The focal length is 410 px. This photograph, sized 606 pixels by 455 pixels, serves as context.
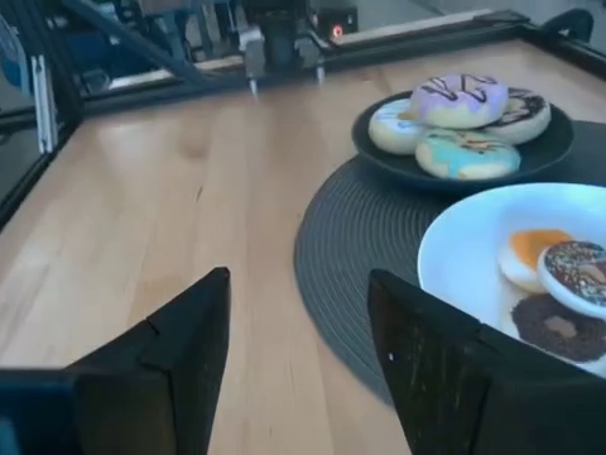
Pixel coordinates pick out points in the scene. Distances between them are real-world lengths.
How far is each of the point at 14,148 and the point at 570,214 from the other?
71.8 cm

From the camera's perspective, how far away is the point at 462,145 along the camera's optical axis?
357mm

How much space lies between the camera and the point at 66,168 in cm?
51.7

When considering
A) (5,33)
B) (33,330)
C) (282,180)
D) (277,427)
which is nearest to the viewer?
(277,427)

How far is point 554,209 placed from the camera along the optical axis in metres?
0.337

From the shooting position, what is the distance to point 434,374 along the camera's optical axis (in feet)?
0.252

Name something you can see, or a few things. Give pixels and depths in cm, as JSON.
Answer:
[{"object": "white plate", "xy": [467, 278], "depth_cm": 29.7}]

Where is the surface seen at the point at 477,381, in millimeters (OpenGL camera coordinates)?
(27, -24, -65)

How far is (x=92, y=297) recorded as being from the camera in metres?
0.325

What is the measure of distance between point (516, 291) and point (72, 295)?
1.114 ft

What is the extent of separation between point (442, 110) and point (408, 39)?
350 mm

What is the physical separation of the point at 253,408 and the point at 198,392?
0.185m

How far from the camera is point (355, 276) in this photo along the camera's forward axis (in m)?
0.315

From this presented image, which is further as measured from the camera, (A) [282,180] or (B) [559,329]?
(A) [282,180]

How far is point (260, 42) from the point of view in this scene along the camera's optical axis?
0.622 metres

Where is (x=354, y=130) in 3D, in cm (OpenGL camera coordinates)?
(5.2, 10.0, -43.1)

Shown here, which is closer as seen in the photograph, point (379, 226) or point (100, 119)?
point (379, 226)

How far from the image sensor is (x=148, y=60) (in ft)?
2.036
